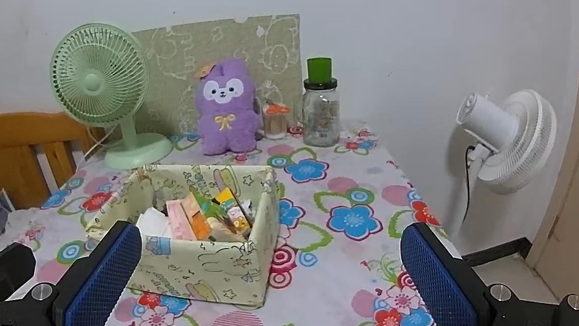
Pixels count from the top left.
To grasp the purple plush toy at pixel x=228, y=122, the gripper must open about 12 centimeters.
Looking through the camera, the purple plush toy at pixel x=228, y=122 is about 66 centimeters away.
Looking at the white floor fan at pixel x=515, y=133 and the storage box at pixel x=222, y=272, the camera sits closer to the storage box.
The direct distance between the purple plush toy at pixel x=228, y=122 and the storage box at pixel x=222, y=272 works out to 41 centimeters.
